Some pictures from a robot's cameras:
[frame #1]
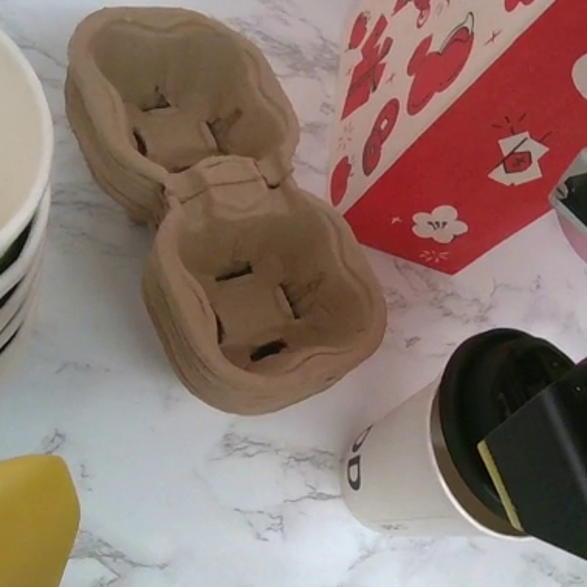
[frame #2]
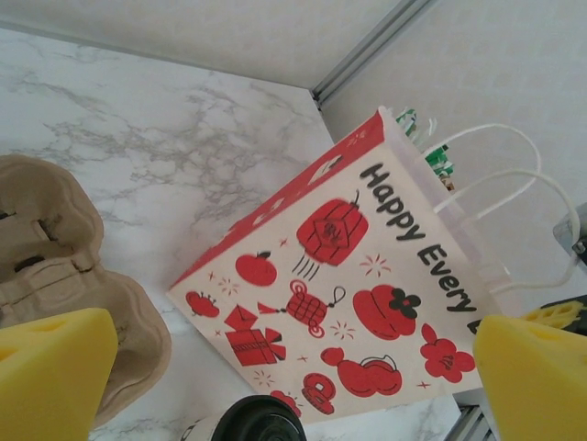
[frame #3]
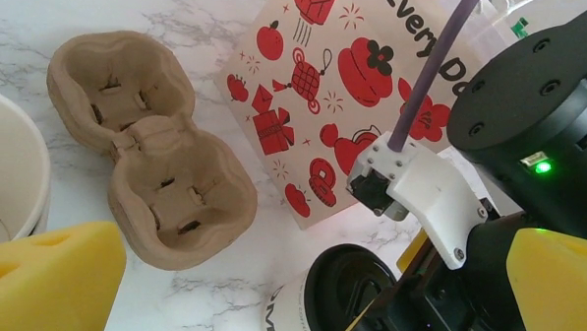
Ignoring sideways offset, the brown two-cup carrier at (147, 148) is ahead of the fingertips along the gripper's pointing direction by 190 mm.
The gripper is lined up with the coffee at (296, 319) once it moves 16 mm left and 197 mm down.
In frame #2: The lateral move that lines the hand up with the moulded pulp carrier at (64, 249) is 204 mm left.
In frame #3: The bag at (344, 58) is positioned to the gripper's right.
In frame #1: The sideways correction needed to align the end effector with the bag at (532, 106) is 75 mm right.
